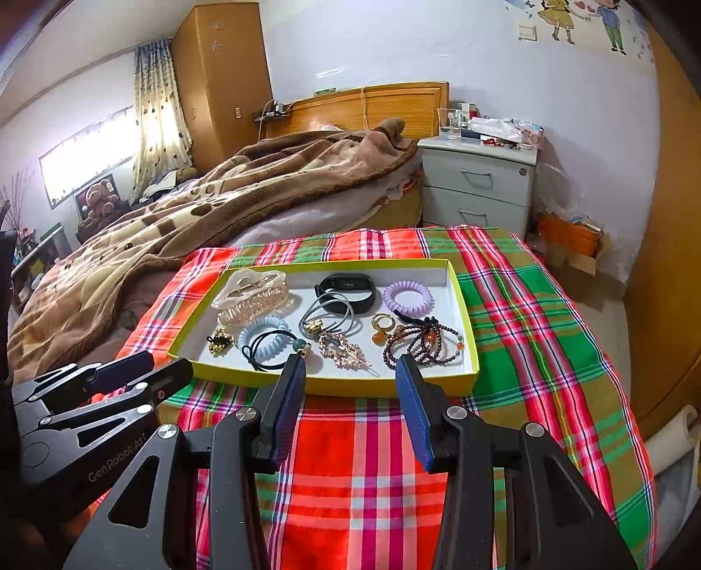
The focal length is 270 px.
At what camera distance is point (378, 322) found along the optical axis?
0.871ft

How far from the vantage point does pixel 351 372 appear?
22.3 cm

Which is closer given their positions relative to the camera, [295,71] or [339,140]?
[339,140]

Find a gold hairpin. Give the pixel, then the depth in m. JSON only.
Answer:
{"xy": [344, 349], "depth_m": 0.242}

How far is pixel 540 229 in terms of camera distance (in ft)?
2.765

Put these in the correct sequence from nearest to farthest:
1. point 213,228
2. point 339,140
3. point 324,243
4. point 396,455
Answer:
1. point 396,455
2. point 324,243
3. point 213,228
4. point 339,140

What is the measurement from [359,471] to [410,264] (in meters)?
0.216

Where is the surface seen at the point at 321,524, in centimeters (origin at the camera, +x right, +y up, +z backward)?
(-1.8, -15.0, -12.7)

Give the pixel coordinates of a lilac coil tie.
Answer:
[408, 298]

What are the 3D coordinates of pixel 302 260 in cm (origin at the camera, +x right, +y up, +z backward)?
(-6.3, 4.6, -36.5)

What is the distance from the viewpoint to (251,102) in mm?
1612

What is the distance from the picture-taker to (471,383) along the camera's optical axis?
0.176 m

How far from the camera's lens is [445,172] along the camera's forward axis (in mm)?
800

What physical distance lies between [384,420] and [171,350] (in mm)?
213

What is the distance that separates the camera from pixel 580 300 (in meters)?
0.862

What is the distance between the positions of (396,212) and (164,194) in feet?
6.684

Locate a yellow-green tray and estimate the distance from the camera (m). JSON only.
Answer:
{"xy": [462, 307], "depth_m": 0.228}

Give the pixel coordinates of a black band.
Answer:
[346,287]

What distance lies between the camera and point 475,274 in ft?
1.009

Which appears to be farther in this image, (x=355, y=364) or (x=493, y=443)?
(x=355, y=364)

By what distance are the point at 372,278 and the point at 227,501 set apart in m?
0.277
